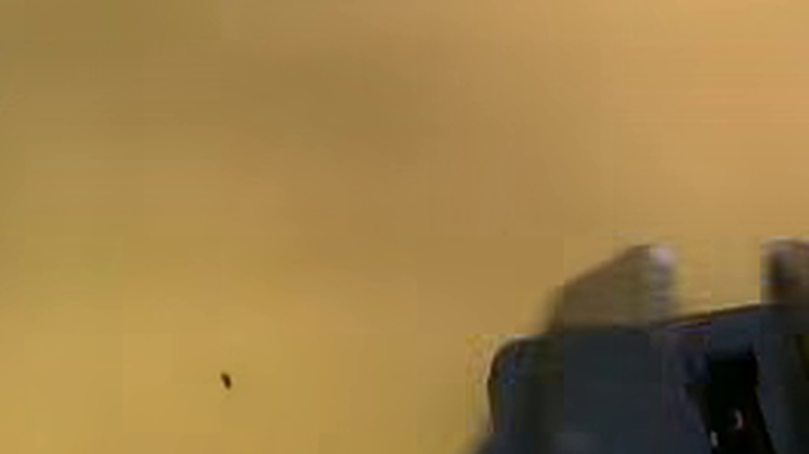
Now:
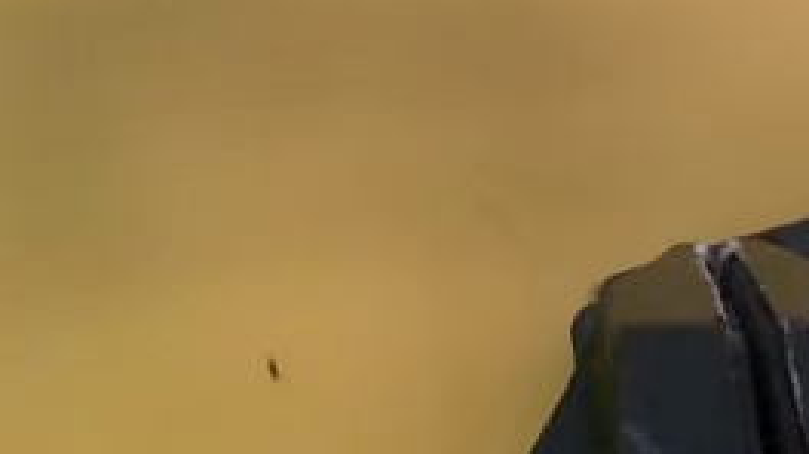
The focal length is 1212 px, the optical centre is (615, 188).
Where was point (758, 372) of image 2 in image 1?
on the gripper
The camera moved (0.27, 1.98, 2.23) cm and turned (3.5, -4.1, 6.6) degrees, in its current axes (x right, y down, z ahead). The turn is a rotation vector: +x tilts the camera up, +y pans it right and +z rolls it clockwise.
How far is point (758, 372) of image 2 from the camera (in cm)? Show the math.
Match in image 1: it moves with the camera, so can't triangulate
Estimated depth ~ 7.3 cm
